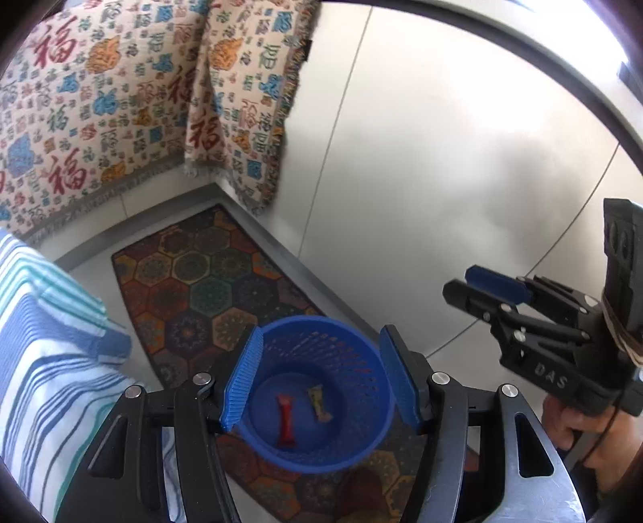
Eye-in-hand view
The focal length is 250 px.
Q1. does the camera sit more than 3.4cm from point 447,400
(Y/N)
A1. Y

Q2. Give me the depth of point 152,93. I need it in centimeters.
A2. 38.4cm from the camera.

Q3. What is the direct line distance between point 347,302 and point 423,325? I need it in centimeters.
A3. Estimated: 21.0cm.

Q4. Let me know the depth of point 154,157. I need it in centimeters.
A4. Looks like 53.4cm.

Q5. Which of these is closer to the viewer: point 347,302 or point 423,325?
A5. Point 423,325, I think.

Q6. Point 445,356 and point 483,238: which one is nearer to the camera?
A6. Point 483,238, it seems.

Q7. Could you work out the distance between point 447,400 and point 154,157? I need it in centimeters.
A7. They're about 77.0cm apart.

